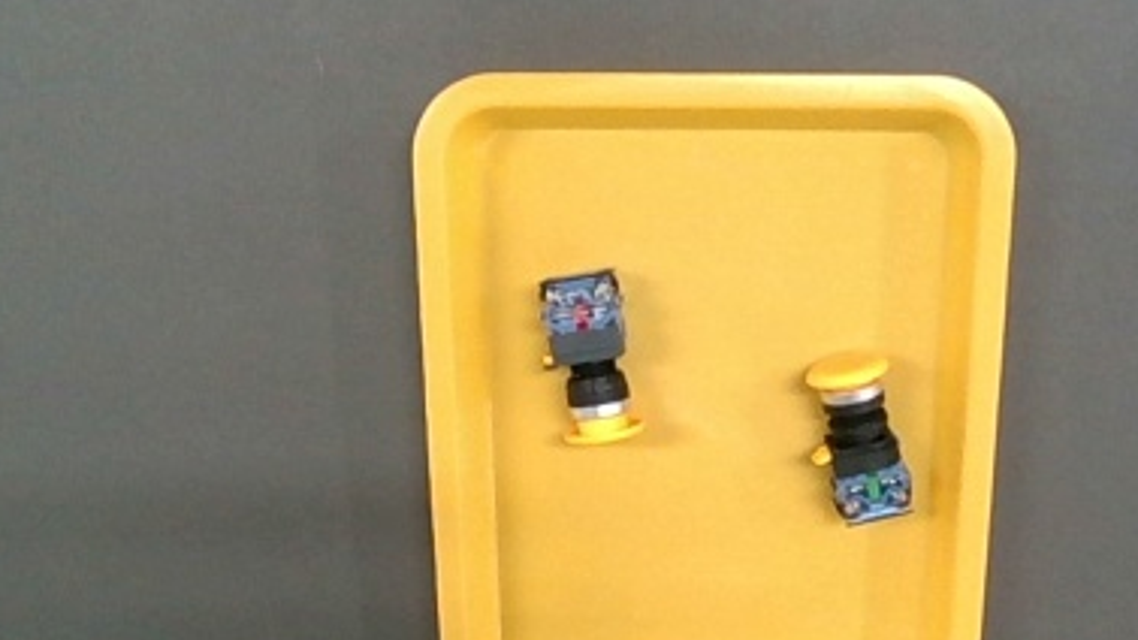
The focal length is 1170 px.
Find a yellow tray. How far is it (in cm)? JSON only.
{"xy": [656, 599], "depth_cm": 59.7}
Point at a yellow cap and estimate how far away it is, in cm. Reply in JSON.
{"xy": [852, 366], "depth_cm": 53.6}
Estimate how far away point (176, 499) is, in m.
0.59
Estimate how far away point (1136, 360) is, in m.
0.56
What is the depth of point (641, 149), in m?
0.54
